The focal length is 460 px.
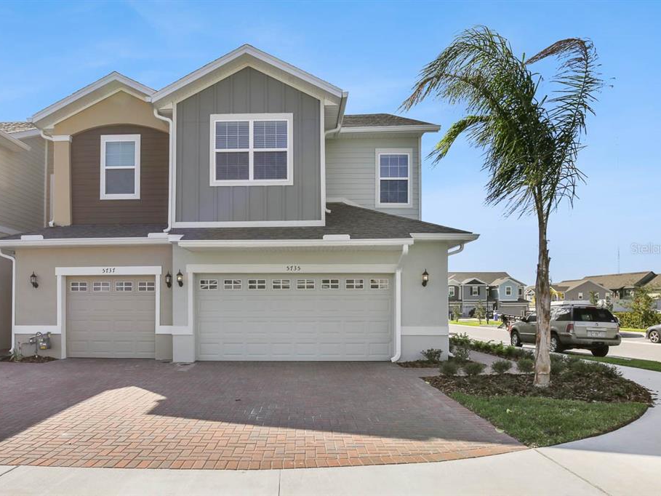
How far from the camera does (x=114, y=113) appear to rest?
13.4m

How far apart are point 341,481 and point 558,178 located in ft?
21.7

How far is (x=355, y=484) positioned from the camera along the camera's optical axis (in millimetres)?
4509

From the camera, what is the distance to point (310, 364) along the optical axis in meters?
11.6

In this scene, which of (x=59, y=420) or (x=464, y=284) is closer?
(x=59, y=420)

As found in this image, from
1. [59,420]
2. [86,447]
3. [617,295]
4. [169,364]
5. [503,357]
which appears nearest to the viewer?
[86,447]

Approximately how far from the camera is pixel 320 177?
40.0 ft

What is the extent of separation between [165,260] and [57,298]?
3202 millimetres

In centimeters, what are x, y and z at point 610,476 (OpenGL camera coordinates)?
(281, -229, -472)

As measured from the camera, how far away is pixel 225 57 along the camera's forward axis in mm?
11909

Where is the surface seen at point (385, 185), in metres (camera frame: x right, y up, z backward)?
(1.73, 1.98, -14.60)

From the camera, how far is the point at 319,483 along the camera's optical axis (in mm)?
4546

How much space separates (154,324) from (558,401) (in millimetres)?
9741

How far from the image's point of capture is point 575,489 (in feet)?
14.5

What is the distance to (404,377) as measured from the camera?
9965 millimetres

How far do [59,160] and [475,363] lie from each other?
41.2 feet

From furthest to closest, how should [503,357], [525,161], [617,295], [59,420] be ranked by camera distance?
1. [617,295]
2. [503,357]
3. [525,161]
4. [59,420]

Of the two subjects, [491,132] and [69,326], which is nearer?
[491,132]

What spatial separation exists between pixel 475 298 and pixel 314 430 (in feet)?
207

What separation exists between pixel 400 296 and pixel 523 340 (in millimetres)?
9422

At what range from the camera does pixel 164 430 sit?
620 cm

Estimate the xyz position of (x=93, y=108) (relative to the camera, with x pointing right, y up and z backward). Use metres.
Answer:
(-6.96, 4.09, -13.35)
